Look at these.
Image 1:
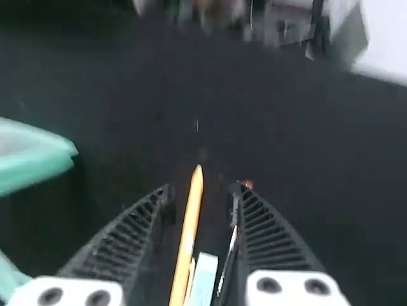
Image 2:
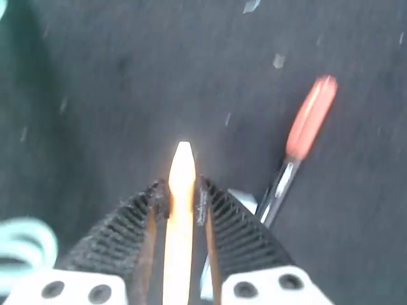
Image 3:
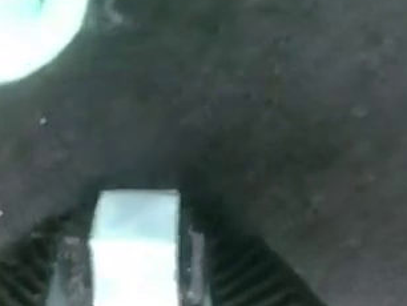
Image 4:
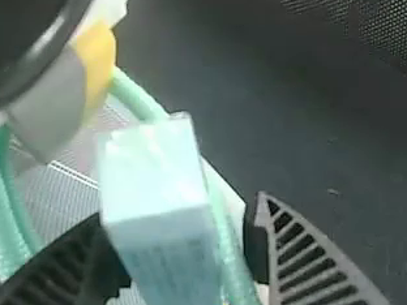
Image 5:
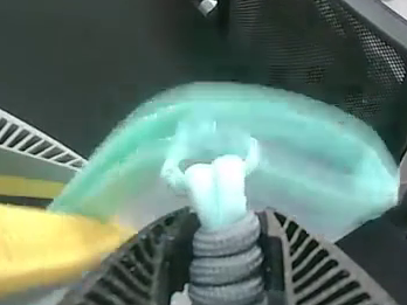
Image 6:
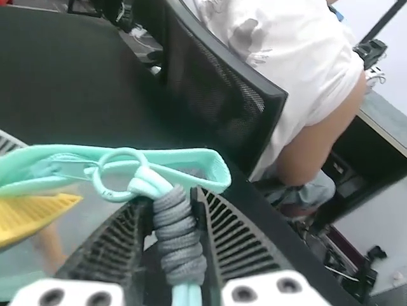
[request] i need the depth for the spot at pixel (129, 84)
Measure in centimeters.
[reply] 52 centimeters
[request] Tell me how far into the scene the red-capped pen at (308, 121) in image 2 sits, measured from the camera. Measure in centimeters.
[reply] 15 centimeters
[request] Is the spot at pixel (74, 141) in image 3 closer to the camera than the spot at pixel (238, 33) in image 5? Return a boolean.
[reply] True
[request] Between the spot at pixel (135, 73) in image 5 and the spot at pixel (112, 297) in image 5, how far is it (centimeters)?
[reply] 39 centimeters
